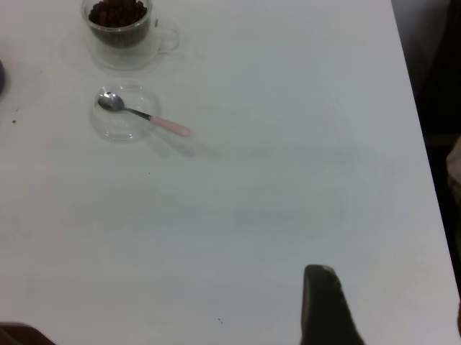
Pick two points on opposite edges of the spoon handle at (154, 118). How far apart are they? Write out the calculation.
Real size ≈ 8.6 cm
Edges: (130, 108), (190, 134)
Apparent size = √((190 − 130)² + (134 − 108)²) = 65 px
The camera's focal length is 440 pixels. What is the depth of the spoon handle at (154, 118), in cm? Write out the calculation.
Distance = focal length × real size ÷ apparent size = 440 × 8.6 ÷ 65 = 58.2 cm
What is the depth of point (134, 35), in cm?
55.4
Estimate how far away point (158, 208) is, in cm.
50.0
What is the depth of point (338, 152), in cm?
54.5
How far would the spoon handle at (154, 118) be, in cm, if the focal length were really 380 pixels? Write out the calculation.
Distance = focal length × real size ÷ apparent size = 380 × 8.6 ÷ 65 = 50.3 cm
